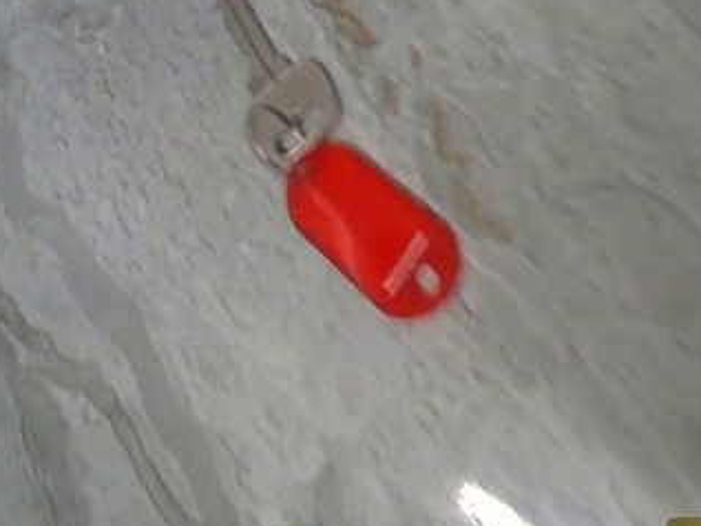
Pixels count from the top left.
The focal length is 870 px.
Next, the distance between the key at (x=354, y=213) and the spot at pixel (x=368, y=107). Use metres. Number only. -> 0.023
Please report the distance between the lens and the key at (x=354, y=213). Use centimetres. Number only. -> 18.5
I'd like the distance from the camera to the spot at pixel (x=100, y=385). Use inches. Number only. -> 9.1
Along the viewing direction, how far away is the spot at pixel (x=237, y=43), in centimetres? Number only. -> 21.2
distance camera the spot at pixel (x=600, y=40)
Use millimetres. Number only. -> 156
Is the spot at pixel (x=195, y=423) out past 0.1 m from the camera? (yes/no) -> yes
